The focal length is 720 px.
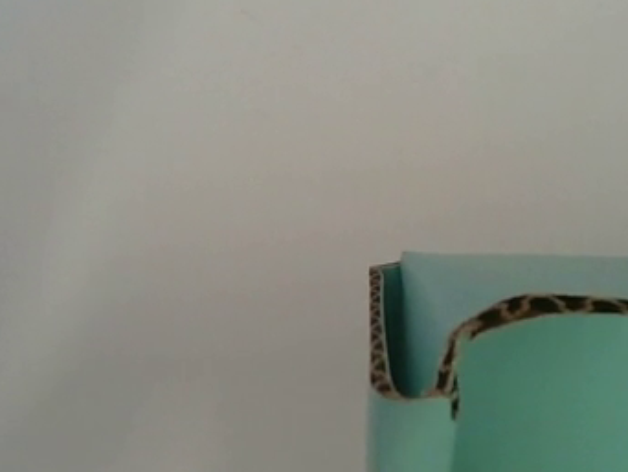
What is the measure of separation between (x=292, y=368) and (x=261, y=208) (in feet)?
0.137

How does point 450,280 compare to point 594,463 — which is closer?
point 594,463

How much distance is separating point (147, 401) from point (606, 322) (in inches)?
4.60

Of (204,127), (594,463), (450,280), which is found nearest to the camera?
(594,463)

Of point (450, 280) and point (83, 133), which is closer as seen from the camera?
point (450, 280)

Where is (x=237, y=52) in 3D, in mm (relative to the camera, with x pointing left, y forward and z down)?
(19, 196, -47)

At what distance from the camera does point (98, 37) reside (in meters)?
0.205

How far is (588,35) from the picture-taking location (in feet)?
0.577

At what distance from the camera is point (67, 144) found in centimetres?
20.3

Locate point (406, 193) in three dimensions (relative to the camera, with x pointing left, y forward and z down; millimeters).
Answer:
(-23, 181, -10)

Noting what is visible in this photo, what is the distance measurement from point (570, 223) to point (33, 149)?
0.469 feet

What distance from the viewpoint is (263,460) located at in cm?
17.9

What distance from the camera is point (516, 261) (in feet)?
0.565

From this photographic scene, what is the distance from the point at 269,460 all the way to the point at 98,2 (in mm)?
130

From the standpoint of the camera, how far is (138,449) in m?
0.187

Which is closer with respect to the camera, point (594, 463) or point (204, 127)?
point (594, 463)

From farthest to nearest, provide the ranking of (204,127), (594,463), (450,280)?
(204,127) > (450,280) > (594,463)

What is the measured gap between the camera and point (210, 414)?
0.604 ft

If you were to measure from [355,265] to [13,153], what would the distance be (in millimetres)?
100

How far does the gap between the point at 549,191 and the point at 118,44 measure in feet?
0.394

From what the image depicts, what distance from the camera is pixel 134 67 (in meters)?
0.202

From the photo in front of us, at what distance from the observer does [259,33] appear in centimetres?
19.5

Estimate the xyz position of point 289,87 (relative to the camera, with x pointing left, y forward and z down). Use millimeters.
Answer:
(6, 191, -38)
